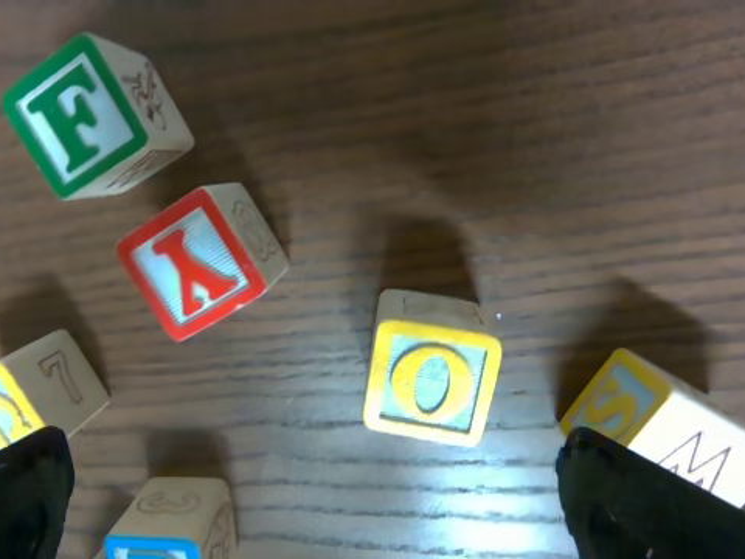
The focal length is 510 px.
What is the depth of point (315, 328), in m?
0.157
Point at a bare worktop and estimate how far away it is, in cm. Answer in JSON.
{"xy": [539, 142], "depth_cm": 13.5}
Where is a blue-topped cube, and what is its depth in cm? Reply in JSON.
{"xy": [169, 520], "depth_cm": 15.3}
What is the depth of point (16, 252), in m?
0.167
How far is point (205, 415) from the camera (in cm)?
16.9
